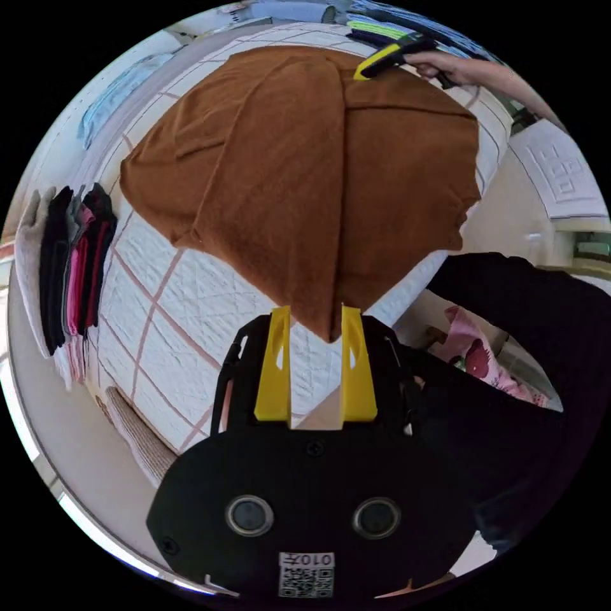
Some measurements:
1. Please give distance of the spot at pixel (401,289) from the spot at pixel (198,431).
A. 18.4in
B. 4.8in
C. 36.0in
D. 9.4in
A
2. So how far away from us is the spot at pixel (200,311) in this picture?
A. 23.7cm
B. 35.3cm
A
